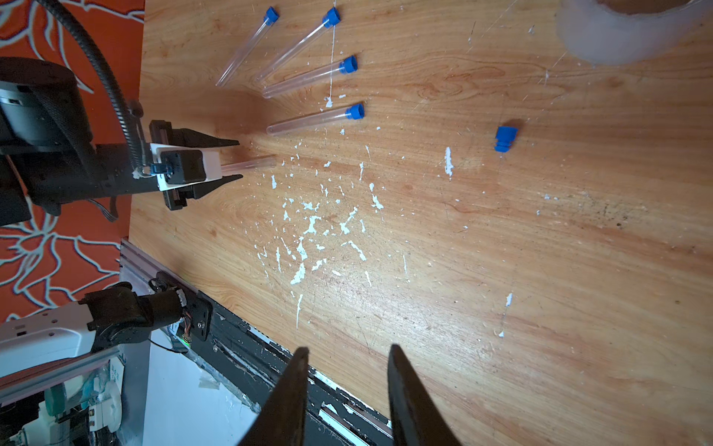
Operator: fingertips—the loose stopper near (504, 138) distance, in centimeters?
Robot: 23.0 centimeters
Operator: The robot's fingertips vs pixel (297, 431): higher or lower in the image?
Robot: higher
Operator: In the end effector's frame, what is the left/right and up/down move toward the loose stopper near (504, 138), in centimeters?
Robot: right: 14.1 centimeters, then up: 4.6 centimeters
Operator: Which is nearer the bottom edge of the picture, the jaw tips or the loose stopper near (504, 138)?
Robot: the jaw tips
